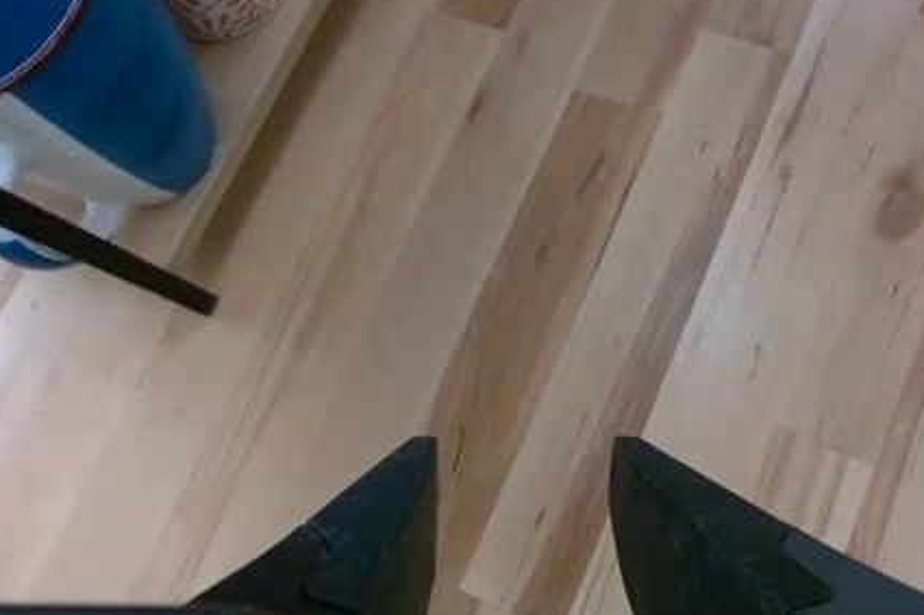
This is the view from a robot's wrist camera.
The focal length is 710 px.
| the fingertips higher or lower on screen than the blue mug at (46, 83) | lower |
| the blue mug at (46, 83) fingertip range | 19 cm |
